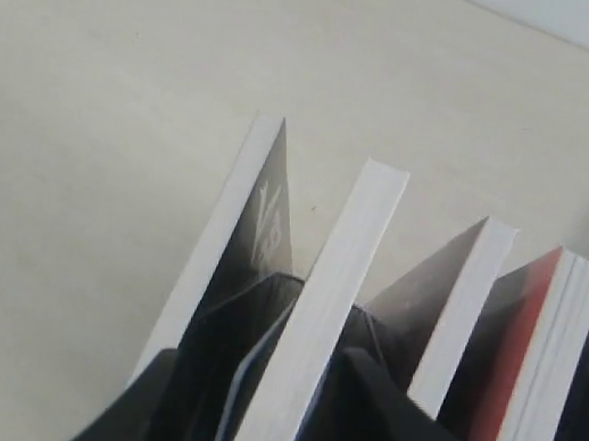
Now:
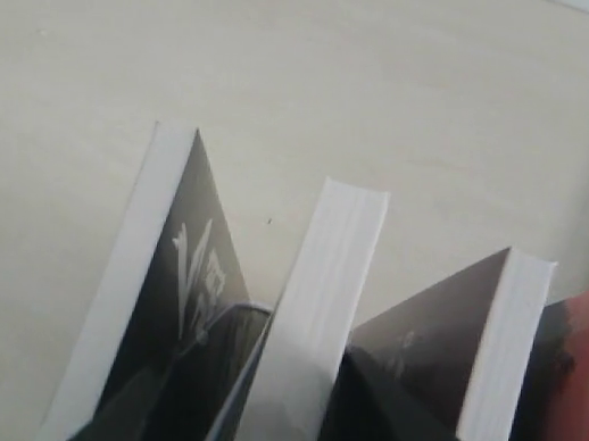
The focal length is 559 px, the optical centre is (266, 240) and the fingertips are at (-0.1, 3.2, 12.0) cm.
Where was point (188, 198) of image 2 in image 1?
[272, 165]
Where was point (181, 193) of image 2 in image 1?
[268, 160]
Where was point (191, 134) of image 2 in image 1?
[280, 120]
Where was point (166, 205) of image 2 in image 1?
[259, 165]
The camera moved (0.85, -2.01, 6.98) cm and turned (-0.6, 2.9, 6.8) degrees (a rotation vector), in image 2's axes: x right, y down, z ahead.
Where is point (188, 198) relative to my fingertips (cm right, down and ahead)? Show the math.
In image 1: (272, 165)
Lens distortion: small
Without the rotation = (272, 165) rotated by (0.6, -2.9, -6.8) degrees = (234, 160)
Disparity in x = 234 − 188 = 46 px
Pixels from centre = 234 − 266 = -32 px
Depth = (focal length × move right − pixels from centre × move ahead) ÷ disparity = (559 × 0.85 − (-32) × 6.98) ÷ 46 = (475.15 − (-223.36)) ÷ 46 = 698.51 ÷ 46 = 15.2 cm
Right of the camera = (x − centre x) × depth ÷ focal length = (188 − 266) × 15.2 ÷ 559 = -2.1 cm
Down from the camera = (y − centre y) × depth ÷ focal length = (198 − 240) × 15.2 ÷ 559 = -1.1 cm
Offset = (right, down, depth) − fingertips = (-2.1, -1.1, 15.2) − (-0.1, 3.2, 12.0) = (-2.0, -4.3, 3.2) cm
Is that point where the fingertips would close? no
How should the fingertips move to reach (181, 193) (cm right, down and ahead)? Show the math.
In image 1: (268, 160)
Lens distortion: small
Without the rotation = (268, 160) rotated by (0.6, -2.9, -6.8) degrees = (230, 156)
Disparity in x = 230 − 181 = 49 px
Pixels from centre = 230 − 266 = -36 px
Depth = (focal length × move right − pixels from centre × move ahead) ÷ disparity = (559 × 0.85 − (-36) × 6.98) ÷ 49 = (475.15 − (-251.28)) ÷ 49 = 726.43 ÷ 49 = 14.8 cm
Right of the camera = (x − centre x) × depth ÷ focal length = (181 − 266) × 14.8 ÷ 559 = -2.3 cm
Down from the camera = (y − centre y) × depth ÷ focal length = (193 − 240) × 14.8 ÷ 559 = -1.2 cm
Offset = (right, down, depth) − fingertips = (-2.3, -1.2, 14.8) − (-0.1, 3.2, 12.0) = (-2.2, -4.4, 2.8) cm
Is that point where the fingertips would close? no
